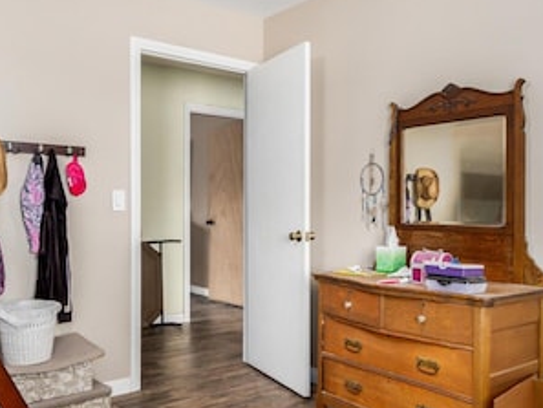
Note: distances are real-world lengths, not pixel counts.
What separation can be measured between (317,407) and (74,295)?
1.51 meters

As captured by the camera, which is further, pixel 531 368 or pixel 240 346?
pixel 240 346

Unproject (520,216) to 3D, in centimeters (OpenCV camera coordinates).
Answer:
(112, 6, 240)

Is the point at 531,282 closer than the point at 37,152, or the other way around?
the point at 531,282

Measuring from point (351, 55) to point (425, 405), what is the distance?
2047mm

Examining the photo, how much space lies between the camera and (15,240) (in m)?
3.10

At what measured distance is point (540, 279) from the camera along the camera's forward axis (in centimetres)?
233

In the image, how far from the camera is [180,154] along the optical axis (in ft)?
17.7

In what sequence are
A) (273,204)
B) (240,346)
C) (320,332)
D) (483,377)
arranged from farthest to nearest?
1. (240,346)
2. (273,204)
3. (320,332)
4. (483,377)

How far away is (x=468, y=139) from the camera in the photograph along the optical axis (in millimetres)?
2629

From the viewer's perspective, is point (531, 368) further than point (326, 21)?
No

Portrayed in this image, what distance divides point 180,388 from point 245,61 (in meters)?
2.22

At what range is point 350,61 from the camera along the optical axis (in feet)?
11.0

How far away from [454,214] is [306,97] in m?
1.11

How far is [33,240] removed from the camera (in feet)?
10.1

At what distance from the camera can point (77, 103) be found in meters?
3.29

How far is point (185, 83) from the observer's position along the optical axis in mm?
5259

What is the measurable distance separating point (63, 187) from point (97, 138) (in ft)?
1.19

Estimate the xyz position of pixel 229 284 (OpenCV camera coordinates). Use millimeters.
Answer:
(-453, 905, 6343)

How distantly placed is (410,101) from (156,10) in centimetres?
172

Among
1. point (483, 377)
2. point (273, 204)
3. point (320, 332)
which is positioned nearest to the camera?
point (483, 377)

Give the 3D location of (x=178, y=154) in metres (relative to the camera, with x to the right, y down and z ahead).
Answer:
(-0.87, -0.47, 5.39)

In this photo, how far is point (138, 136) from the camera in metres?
3.50
